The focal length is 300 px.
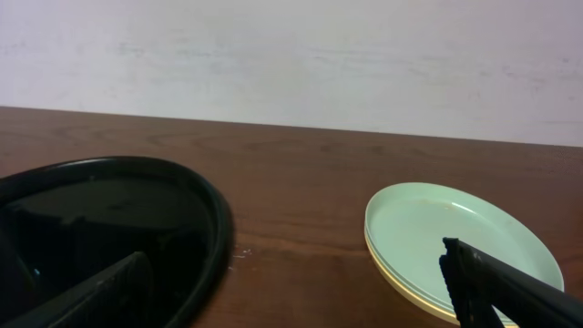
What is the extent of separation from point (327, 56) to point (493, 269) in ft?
1.734

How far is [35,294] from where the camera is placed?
27.1cm

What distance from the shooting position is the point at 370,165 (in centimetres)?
49.8

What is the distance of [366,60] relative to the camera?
0.548 metres

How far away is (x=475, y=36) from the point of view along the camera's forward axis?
50.5 centimetres

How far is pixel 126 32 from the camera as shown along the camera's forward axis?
0.559 m

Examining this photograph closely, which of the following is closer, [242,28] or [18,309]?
[18,309]

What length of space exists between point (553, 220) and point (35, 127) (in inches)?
35.48

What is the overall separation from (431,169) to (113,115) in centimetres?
66.4

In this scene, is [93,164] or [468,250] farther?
[93,164]

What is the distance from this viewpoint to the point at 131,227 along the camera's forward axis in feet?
1.145

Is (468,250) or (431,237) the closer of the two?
(468,250)

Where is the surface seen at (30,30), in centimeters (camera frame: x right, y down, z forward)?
(-50.9, -26.1, 57.8)

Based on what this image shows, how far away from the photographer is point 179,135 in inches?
22.86

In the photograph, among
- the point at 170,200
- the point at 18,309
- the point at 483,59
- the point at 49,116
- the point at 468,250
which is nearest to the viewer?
the point at 468,250

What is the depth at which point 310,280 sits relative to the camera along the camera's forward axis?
29.6 centimetres

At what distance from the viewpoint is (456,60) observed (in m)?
0.528

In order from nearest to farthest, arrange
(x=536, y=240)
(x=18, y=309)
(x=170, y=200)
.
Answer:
(x=18, y=309) < (x=536, y=240) < (x=170, y=200)

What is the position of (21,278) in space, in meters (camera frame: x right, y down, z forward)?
(-0.260, 0.112, 0.285)

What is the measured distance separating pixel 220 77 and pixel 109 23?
0.745 feet

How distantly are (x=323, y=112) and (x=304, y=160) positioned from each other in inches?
5.90

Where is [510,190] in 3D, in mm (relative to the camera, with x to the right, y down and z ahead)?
(335, 42, 442)

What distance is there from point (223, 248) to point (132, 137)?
371 mm
